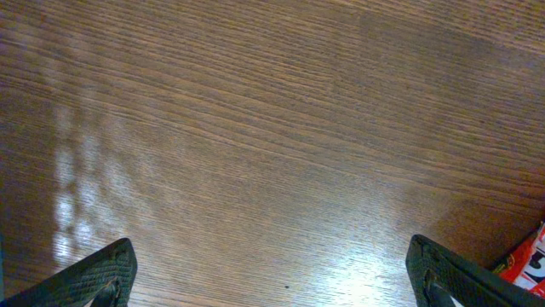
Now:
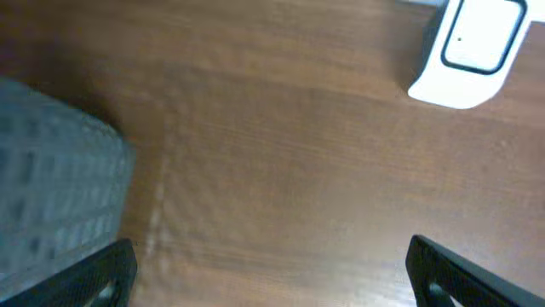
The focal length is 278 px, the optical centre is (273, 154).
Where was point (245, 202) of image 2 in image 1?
[220, 236]
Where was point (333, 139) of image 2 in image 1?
[395, 136]
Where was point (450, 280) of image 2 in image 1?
on the gripper
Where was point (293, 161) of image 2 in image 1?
[310, 173]
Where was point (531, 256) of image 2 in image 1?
out of view
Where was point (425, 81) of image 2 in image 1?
out of view
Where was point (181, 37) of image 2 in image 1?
out of view
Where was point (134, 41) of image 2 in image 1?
out of view
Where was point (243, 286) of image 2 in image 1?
out of view
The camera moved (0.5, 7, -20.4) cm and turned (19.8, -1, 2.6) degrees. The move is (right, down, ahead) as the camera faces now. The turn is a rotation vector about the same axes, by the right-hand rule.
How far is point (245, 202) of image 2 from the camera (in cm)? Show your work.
Same point in image 1: (220, 236)
Lens distortion: small
Corrected for the turn = (220, 236) rotated by (-19.8, 1, -2.6) degrees = (222, 360)
Disparity in y = 360 - 202 = 158 px
Pixels from centre = 360 - 154 = 206 px
Depth = (focal length · move down - pixels from centre · move ahead) / disparity = (278 · 7 - 206 · (-20.4)) / 158 = (1946 - (-4202.4)) / 158 = 6148.4 / 158 = 38.9 cm
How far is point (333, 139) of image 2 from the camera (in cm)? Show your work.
Same point in image 1: (395, 136)
Lens distortion: small
Corrected for the turn = (395, 136) rotated by (-19.8, 1, -2.6) degrees = (407, 228)
Disparity in y = 228 - 139 = 89 px
Pixels from centre = 228 - 154 = 74 px
Depth = (focal length · move down - pixels from centre · move ahead) / disparity = (278 · 7 - 74 · (-20.4)) / 89 = (1946 - (-1509.6)) / 89 = 3455.6 / 89 = 38.8 cm
